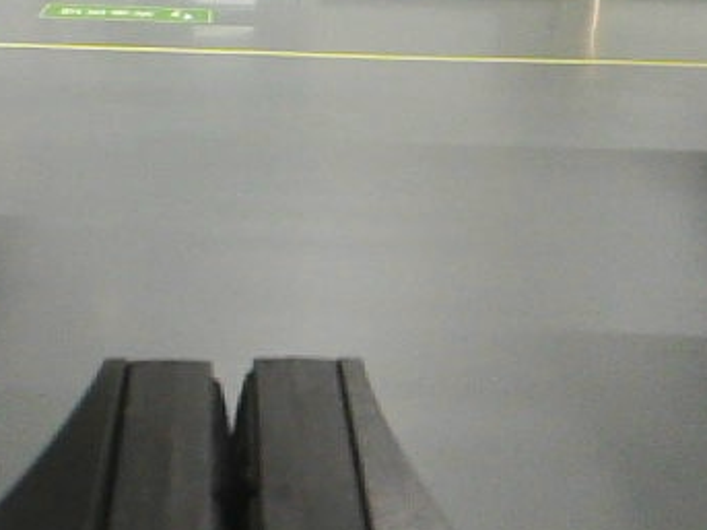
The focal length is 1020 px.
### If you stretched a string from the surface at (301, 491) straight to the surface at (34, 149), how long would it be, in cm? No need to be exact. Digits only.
271

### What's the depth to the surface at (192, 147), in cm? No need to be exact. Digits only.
276

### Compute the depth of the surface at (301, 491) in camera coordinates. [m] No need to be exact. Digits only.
0.10

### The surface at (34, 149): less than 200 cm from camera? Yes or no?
No.

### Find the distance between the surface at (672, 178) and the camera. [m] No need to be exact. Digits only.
2.82

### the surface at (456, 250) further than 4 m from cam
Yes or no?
No.

